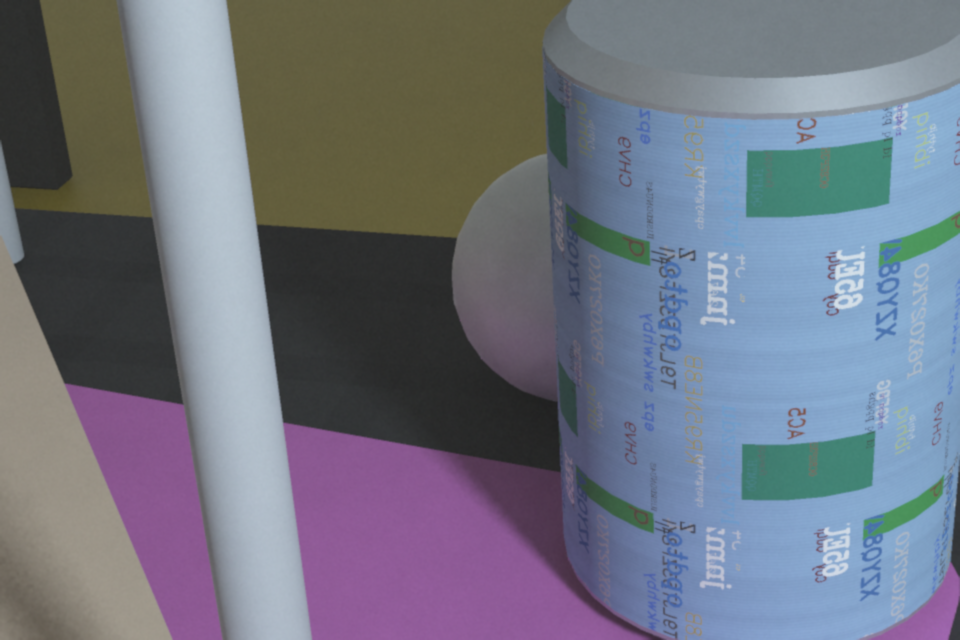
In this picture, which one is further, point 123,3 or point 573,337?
point 573,337

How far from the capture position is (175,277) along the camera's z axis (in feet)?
0.588

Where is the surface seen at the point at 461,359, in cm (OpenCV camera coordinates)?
(-0.4, 0.9, 41.0)

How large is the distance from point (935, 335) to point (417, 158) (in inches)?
75.23

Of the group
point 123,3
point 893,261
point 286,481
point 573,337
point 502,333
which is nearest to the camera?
point 123,3

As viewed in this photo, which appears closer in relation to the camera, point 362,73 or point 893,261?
point 893,261

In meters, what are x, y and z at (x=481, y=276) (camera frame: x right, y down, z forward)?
(0.000, -0.009, 0.364)

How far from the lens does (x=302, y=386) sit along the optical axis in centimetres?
40.4

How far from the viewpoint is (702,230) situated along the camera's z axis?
264 mm

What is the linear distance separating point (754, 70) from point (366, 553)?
0.135 m

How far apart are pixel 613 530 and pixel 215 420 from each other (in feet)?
0.429

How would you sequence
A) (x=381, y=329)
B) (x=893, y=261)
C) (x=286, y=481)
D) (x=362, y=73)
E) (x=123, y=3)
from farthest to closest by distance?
1. (x=362, y=73)
2. (x=381, y=329)
3. (x=893, y=261)
4. (x=286, y=481)
5. (x=123, y=3)

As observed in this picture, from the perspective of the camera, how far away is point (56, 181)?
7.026 feet

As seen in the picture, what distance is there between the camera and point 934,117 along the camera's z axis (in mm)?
259

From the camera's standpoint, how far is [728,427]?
0.279m

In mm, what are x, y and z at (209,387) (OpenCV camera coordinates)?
(-29, 7, 185)

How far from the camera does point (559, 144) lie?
0.281 metres

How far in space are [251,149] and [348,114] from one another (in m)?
0.160

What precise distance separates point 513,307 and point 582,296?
73mm

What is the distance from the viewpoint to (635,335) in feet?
0.917

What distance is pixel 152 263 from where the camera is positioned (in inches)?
18.40

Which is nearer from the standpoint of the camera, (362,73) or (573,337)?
(573,337)

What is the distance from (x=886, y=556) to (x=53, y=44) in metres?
2.523
